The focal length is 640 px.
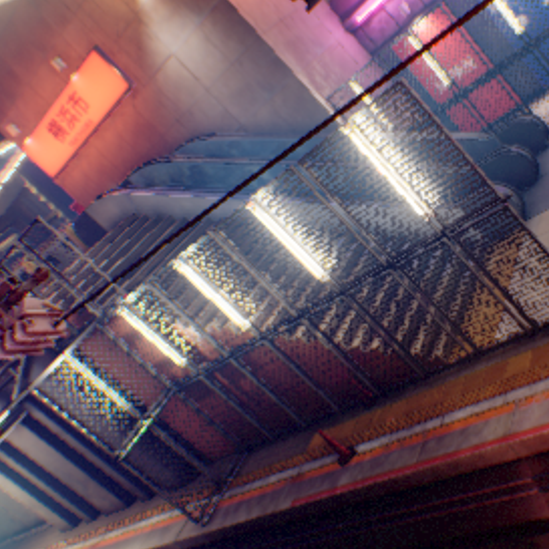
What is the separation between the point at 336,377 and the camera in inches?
554

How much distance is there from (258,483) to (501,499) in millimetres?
6777

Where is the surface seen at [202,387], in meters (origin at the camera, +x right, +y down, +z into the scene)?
(-1.56, 2.69, 16.65)

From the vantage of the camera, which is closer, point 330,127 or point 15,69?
point 330,127

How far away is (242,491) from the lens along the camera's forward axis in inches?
615

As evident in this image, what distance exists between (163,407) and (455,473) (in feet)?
26.8

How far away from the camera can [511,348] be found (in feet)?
35.7

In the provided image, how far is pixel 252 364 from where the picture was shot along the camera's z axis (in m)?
15.2

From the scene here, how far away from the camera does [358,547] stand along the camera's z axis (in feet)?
40.9

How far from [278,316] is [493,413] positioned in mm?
5852

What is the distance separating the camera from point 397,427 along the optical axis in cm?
1207

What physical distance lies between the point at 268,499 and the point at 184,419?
4.45 metres

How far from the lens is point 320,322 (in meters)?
14.2

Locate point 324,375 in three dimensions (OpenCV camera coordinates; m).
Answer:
(1.20, 2.16, 14.22)

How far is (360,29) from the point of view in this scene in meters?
22.1

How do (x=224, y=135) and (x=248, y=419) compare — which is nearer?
(x=248, y=419)

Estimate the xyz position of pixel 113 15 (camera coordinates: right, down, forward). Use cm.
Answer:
(-485, -827, 2150)

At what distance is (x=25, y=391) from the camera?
62.9 ft

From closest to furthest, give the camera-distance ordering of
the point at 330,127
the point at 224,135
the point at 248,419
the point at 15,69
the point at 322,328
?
the point at 322,328 < the point at 248,419 < the point at 330,127 < the point at 224,135 < the point at 15,69

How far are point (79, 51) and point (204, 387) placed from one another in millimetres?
13275

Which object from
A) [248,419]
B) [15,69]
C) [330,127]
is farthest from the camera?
[15,69]

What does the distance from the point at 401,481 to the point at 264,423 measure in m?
5.90
